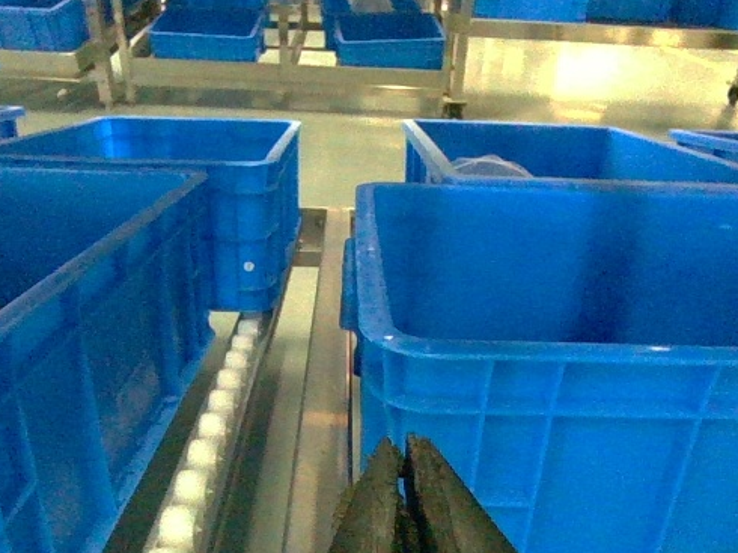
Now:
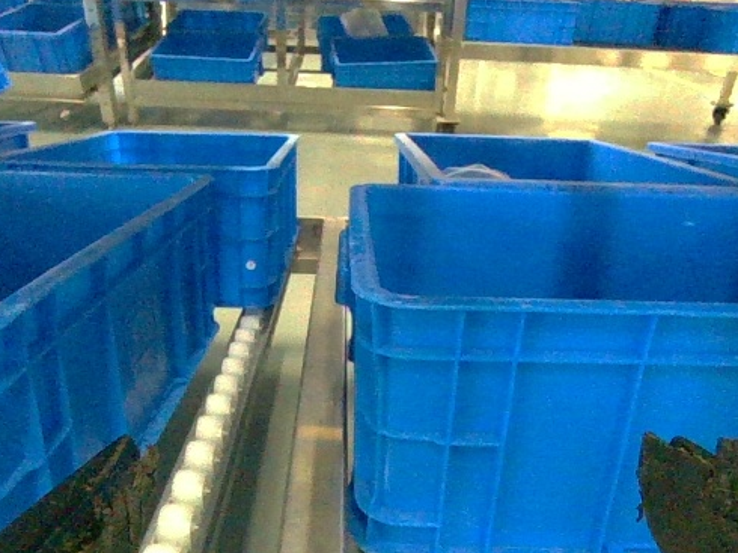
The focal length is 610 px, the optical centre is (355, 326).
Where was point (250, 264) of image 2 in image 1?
[248, 265]
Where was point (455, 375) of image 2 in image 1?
[480, 431]
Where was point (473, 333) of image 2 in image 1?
[502, 384]
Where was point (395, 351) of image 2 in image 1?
[410, 403]
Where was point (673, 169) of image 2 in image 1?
[702, 163]
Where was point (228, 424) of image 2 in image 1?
[223, 447]
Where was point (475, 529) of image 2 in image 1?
out of view
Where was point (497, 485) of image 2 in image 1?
[524, 548]
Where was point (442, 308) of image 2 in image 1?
[466, 357]
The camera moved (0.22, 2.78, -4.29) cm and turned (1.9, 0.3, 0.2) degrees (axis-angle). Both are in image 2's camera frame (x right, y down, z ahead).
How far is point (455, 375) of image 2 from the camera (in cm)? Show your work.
In image 1: (480, 431)
Lens distortion: small
Corrected for the turn = (480, 431) rotated by (-1.9, -0.3, -0.2) degrees = (478, 451)
Parallax in y = 451 − 375 = 76 px
Pixels from centre = 451 − 326 = 125 px
Depth = (focal length × move down − pixels from centre × move ahead) ÷ parallax = (610 × 2.78 − 125 × (-4.29)) ÷ 76 = (1695.8 − (-536.25)) ÷ 76 = 2232.05 ÷ 76 = 29.4 cm
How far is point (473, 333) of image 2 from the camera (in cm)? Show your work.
In image 1: (502, 384)
Lens distortion: small
Corrected for the turn = (502, 384) rotated by (-1.9, -0.3, -0.2) degrees = (499, 404)
Parallax in y = 404 − 333 = 71 px
Pixels from centre = 404 − 326 = 78 px
Depth = (focal length × move down − pixels from centre × move ahead) ÷ parallax = (610 × 2.78 − 78 × (-4.29)) ÷ 71 = (1695.8 − (-334.62)) ÷ 71 = 2030.42 ÷ 71 = 28.6 cm
